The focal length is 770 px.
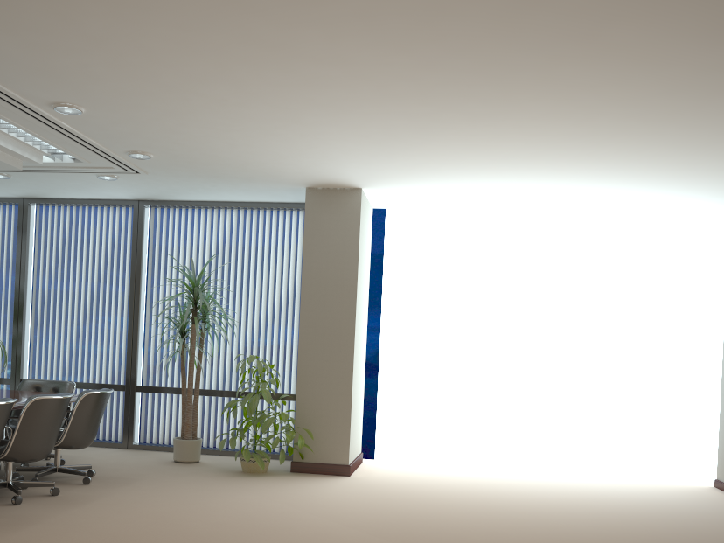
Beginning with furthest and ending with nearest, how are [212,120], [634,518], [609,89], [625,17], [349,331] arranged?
[349,331] > [634,518] > [212,120] > [609,89] > [625,17]

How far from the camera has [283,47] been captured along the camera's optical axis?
15.1 feet

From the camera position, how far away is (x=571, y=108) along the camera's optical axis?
5481mm

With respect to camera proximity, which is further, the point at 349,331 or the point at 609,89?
the point at 349,331

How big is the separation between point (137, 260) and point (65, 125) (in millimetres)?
3245

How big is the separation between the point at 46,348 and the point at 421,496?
17.5ft

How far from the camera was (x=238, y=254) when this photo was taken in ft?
30.7

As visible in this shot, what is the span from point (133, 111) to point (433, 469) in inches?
204

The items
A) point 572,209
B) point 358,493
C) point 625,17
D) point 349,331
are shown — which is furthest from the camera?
point 572,209

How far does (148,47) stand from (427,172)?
339cm

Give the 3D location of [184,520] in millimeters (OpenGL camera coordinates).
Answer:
(-1316, -1838, -5507)

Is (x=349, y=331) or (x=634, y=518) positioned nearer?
(x=634, y=518)

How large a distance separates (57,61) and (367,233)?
14.8ft

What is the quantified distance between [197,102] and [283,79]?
0.87m

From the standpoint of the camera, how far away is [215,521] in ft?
18.2

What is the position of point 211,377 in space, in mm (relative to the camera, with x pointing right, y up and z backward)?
(-1840, -1287, -9271)

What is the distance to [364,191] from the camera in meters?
8.40

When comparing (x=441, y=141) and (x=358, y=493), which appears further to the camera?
(x=358, y=493)

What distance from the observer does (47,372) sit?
31.2ft

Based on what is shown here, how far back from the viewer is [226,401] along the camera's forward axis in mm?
9162

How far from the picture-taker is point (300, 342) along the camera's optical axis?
26.8ft

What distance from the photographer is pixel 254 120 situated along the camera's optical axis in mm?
6028

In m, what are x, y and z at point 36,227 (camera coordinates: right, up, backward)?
(-4.11, 0.55, -9.73)
